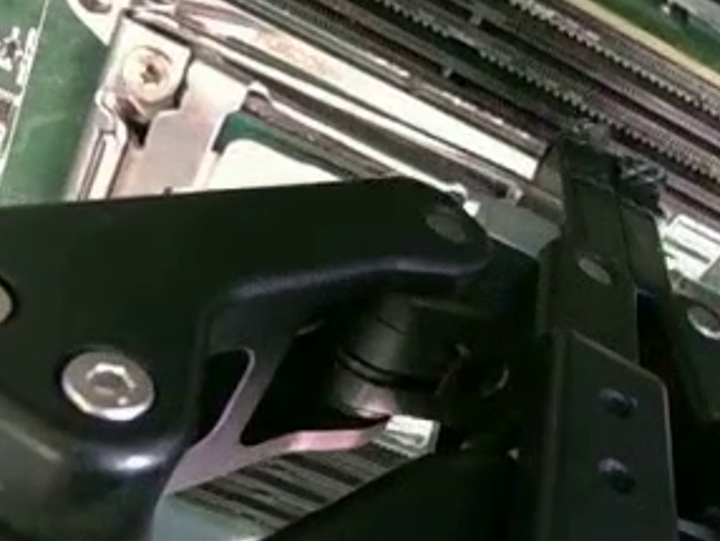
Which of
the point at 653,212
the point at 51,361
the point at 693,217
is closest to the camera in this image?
the point at 51,361

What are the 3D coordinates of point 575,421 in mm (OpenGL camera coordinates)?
(18, -13, -84)

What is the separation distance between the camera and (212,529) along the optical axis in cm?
24.2

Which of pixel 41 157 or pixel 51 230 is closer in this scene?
pixel 51 230

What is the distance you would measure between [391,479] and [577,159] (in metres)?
0.077

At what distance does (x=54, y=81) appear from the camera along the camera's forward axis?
6.94 inches

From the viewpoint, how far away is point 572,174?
0.461 feet

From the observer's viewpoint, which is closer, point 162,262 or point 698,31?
point 162,262

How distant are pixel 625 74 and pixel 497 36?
2.1 centimetres

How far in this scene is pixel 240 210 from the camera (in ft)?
0.331

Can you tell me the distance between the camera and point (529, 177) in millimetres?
164

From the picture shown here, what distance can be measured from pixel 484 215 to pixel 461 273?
23mm

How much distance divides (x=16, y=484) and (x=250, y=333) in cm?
2.7

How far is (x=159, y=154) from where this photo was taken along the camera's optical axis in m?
0.172

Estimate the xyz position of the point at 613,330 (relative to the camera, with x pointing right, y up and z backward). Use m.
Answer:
(0.027, -0.006, -0.105)

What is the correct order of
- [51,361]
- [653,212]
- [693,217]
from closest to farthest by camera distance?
[51,361]
[653,212]
[693,217]

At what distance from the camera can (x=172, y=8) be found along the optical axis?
0.161 m

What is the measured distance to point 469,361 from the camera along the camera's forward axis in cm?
11.0

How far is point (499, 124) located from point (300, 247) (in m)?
0.073

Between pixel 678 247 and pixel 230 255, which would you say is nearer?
pixel 230 255

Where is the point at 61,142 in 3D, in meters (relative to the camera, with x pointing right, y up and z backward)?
(-0.051, 0.023, -0.184)

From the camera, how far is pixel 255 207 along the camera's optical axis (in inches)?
4.02
